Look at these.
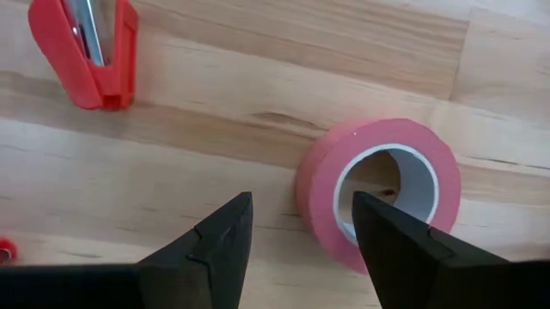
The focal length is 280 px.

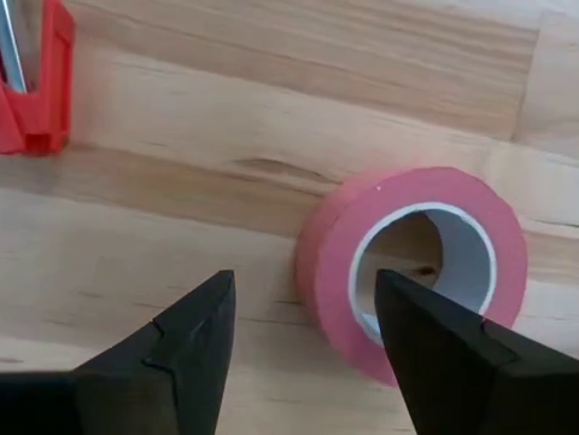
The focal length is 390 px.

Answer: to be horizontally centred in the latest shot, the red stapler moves right.
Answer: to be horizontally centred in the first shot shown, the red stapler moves right.
